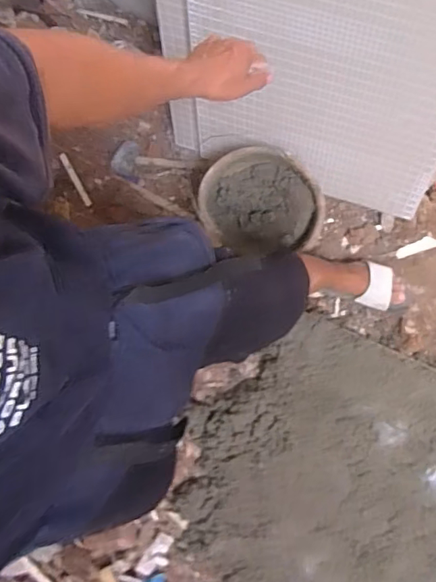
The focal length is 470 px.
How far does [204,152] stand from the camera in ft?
4.097

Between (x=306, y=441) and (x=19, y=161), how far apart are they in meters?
1.021

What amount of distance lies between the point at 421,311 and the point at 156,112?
0.942 meters

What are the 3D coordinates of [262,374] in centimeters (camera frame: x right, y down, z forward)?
(12.2, 19.1, 120.5)

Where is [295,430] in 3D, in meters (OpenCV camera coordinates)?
(0.197, 0.319, 1.186)

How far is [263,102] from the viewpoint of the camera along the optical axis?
1043mm

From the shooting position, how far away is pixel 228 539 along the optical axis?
1200 mm

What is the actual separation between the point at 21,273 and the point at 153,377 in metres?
0.275

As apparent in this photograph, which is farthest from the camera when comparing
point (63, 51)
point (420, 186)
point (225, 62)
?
point (420, 186)

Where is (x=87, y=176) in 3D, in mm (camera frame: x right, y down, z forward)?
(-349, -332, 1370)

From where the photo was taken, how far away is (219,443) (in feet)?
3.951

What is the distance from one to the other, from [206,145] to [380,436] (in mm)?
849

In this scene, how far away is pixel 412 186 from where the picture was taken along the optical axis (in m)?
1.051

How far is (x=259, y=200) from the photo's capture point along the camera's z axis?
3.741 feet

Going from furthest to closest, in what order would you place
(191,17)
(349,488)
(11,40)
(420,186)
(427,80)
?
(349,488) → (420,186) → (191,17) → (427,80) → (11,40)

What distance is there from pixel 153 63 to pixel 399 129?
2.234 feet

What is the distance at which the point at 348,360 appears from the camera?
1161mm

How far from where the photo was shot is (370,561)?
1.129m

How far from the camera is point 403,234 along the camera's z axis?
1170 mm

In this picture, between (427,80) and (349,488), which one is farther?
(349,488)

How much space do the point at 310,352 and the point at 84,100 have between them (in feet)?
2.893

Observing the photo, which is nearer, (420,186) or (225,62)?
(225,62)
